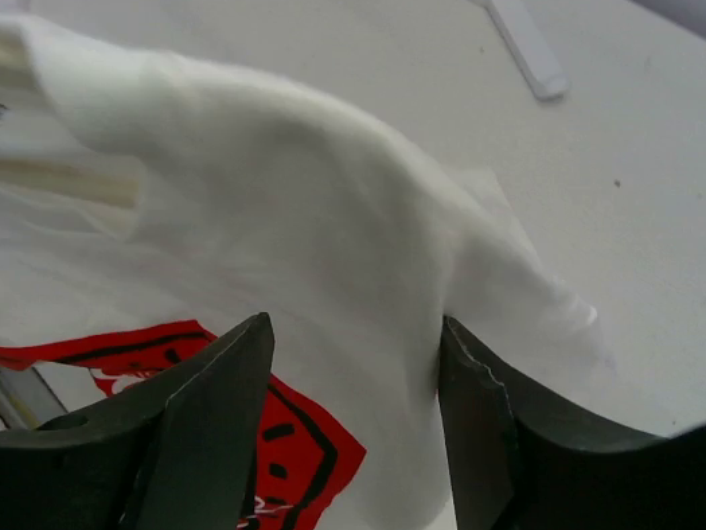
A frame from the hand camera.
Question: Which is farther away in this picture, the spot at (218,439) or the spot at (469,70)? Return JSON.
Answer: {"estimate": "spot at (469,70)"}

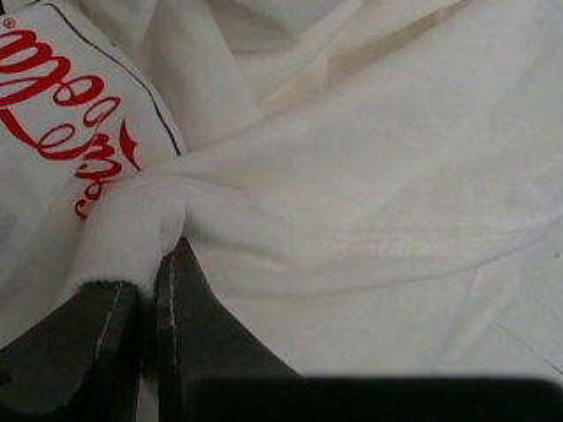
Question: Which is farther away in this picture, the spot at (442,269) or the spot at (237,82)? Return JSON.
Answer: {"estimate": "spot at (442,269)"}

